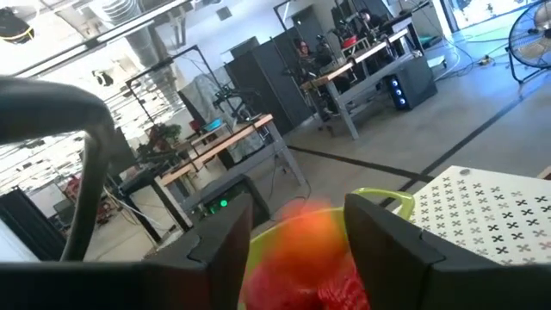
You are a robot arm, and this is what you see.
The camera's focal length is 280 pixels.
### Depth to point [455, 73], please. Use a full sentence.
Relative to the camera, point [455, 73] sits at a depth of 3.59m.

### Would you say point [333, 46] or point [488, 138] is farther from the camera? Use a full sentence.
Measured from the camera, the farther of point [333, 46] and point [488, 138] is point [333, 46].

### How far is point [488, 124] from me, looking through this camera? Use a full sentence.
The image puts point [488, 124] at a depth of 2.23m.

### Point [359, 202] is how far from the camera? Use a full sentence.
From the viewpoint of this photo, point [359, 202] is 0.10m away.

